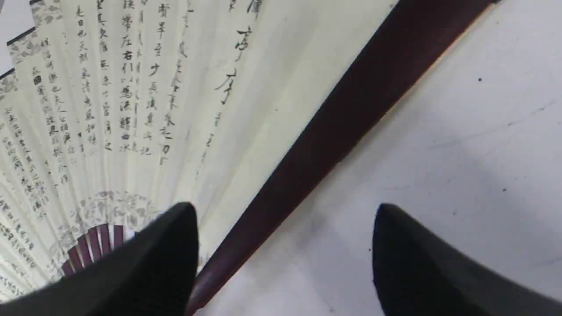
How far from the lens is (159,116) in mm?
237

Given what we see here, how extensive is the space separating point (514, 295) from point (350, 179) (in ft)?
0.350

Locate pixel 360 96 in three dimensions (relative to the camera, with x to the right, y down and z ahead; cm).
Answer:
(3.0, -1.6, 16.2)

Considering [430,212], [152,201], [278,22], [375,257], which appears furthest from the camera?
[152,201]

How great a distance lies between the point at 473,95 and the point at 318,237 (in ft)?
0.297

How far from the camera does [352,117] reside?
0.538ft

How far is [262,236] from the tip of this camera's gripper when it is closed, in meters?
0.075

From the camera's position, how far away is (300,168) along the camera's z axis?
0.178m

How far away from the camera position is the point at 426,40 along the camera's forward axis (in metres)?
0.148

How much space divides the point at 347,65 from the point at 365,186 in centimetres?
5.2

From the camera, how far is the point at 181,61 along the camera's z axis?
22.6 cm

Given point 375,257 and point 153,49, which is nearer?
point 375,257

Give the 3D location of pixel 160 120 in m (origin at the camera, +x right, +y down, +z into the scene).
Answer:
(-0.074, -0.008, 0.237)

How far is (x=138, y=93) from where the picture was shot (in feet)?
0.814

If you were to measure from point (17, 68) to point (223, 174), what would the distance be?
266 mm

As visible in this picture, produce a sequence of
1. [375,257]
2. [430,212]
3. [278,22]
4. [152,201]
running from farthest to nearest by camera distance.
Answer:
[152,201], [278,22], [430,212], [375,257]

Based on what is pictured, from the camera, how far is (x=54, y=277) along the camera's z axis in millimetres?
330

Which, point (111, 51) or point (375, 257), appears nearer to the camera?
point (375, 257)

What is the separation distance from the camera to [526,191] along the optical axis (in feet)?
0.446

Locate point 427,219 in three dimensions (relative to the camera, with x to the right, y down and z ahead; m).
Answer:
(0.055, 0.033, 0.156)

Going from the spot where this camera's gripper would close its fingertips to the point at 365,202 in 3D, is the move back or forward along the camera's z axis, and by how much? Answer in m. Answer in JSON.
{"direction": "forward", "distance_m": 0.050}

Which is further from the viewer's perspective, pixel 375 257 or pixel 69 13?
pixel 69 13

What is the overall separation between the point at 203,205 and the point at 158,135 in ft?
0.176

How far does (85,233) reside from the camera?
0.294m

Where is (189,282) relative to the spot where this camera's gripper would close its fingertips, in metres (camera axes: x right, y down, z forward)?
(-0.027, 0.011, -0.010)

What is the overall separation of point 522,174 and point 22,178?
386 millimetres

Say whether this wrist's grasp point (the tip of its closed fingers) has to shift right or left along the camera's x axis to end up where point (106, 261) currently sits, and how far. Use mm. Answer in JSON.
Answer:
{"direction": "left", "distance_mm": 36}
